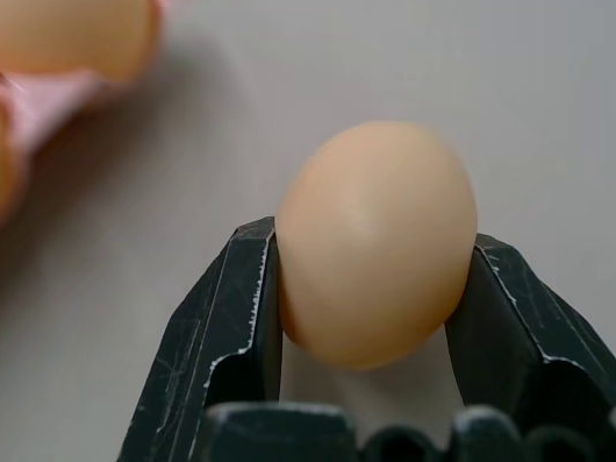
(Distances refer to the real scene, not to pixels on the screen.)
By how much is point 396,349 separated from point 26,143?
0.285ft

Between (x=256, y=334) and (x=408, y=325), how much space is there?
0.03 meters

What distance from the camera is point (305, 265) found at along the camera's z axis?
77mm

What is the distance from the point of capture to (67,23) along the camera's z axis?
98 mm

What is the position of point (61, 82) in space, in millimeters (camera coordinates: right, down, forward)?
(-56, -34, 104)

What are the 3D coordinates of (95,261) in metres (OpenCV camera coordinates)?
(-0.049, 0.007, 0.109)

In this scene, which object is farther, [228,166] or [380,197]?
[228,166]

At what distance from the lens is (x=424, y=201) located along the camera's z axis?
0.07 metres

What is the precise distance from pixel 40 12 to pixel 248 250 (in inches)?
2.72

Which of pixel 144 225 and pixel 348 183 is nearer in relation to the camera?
pixel 348 183

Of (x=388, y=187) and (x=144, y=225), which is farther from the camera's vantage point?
(x=144, y=225)

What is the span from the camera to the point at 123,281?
0.344ft

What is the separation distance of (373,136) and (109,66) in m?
0.07

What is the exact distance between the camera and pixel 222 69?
0.442 feet

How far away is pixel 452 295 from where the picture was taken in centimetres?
7.8

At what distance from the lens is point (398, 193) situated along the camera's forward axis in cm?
7.5

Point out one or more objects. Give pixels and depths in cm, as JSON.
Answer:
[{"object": "loose egg", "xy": [377, 228], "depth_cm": 7.3}]

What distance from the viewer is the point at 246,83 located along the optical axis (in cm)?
13.3
